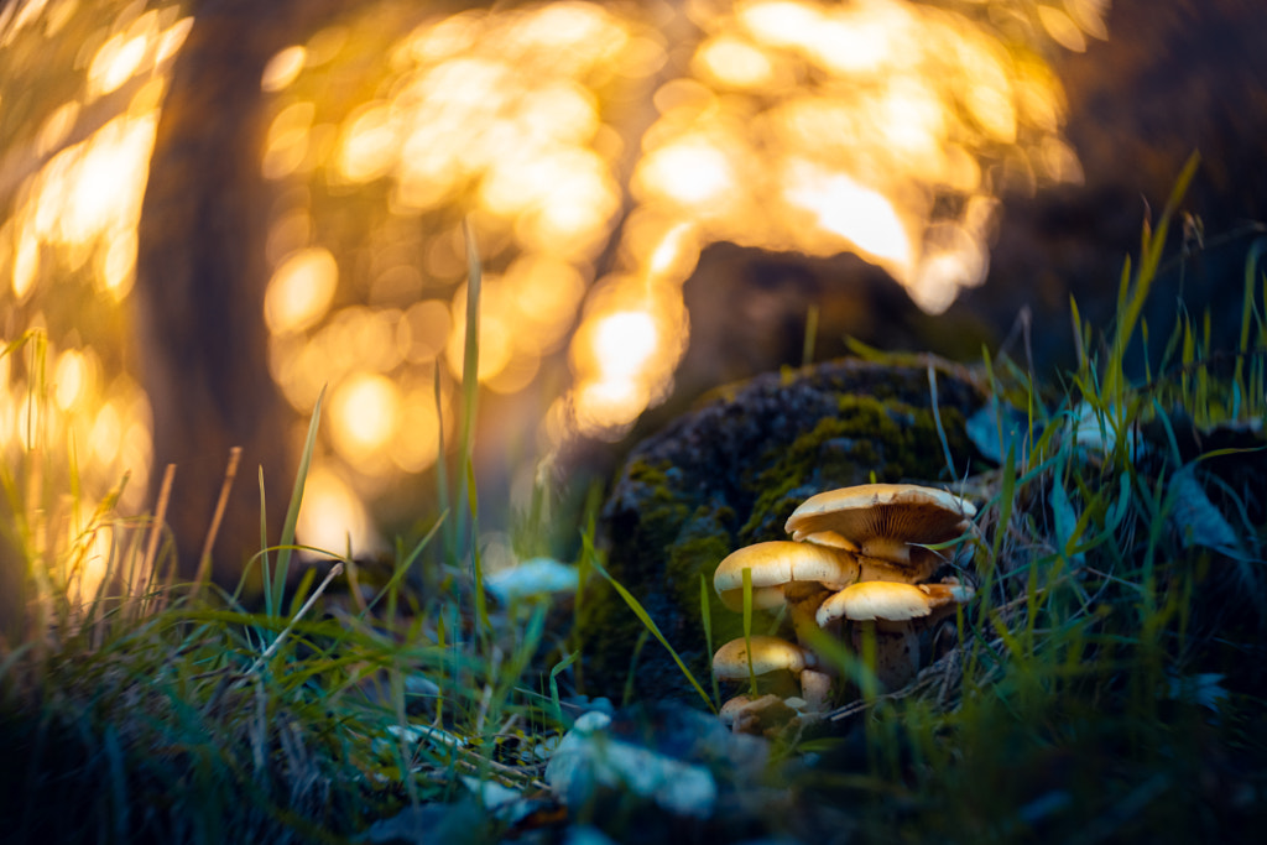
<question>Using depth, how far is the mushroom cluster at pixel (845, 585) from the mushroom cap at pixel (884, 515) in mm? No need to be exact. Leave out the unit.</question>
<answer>25</answer>
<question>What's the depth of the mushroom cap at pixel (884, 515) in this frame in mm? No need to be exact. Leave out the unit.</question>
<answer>249</answer>
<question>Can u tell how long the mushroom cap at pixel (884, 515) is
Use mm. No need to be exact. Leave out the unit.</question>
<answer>57</answer>
